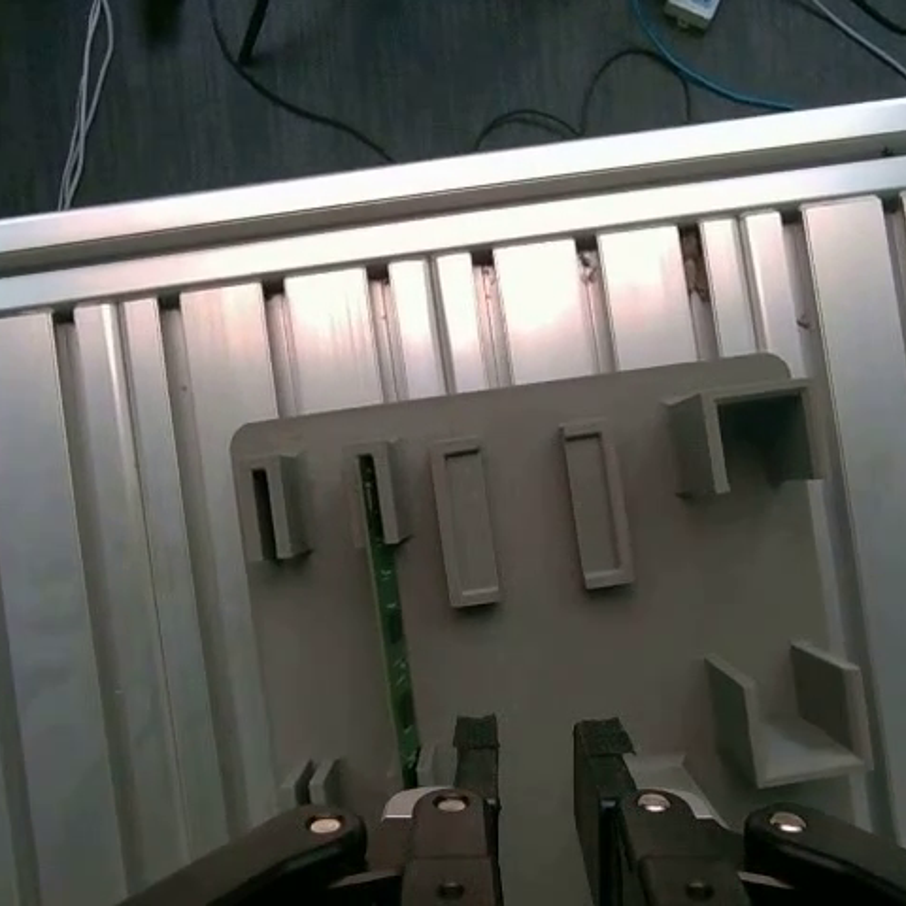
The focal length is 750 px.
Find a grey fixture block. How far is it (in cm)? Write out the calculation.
Location: (784, 750)
Edge pixels: (716, 725), (863, 703)
Span in pixels = √((863 − 716)² + (725 − 703)²) = 149 px
Real span ≈ 4.9 cm
Depth = focal length × real span / span in pixels = 750 × 4.9 / 149 = 24.7 cm
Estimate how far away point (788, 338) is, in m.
0.28
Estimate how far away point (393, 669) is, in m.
0.25
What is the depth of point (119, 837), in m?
0.27
